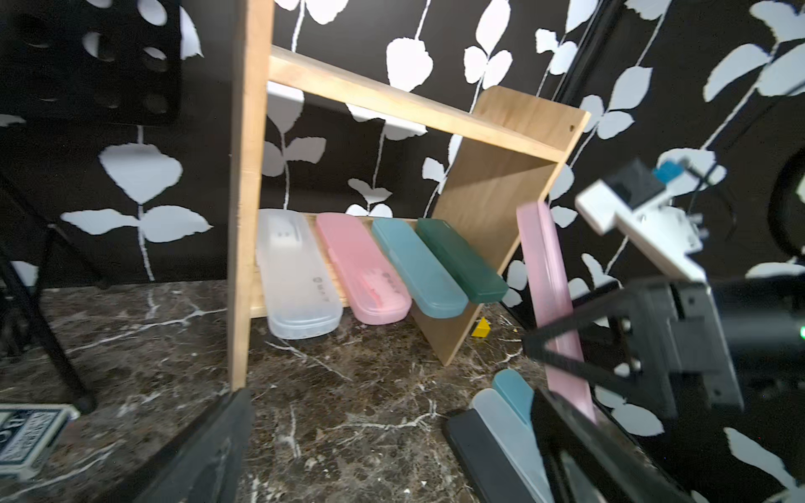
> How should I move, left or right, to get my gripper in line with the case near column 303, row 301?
Left
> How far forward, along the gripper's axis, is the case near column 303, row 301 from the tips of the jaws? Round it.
0.17 m
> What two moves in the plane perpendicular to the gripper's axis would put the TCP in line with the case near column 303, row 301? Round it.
0.09 m to the left; 0.09 m down
